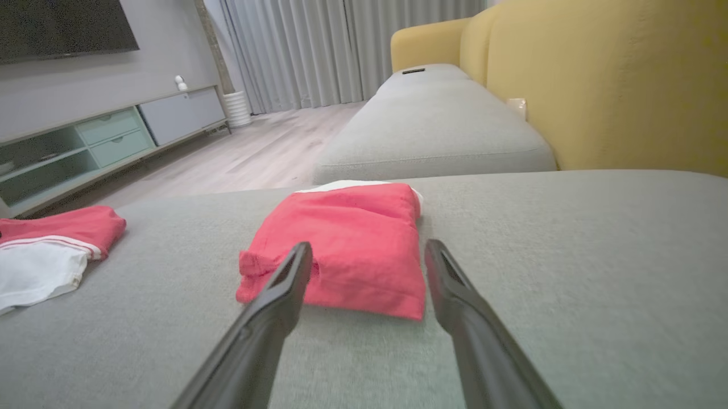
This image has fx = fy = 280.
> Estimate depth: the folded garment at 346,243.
approximately 20.7cm
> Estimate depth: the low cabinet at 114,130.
approximately 187.7cm
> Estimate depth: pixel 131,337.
approximately 23.0cm
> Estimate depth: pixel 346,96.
approximately 370.4cm
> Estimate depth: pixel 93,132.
approximately 175.2cm
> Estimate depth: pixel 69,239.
approximately 34.0cm
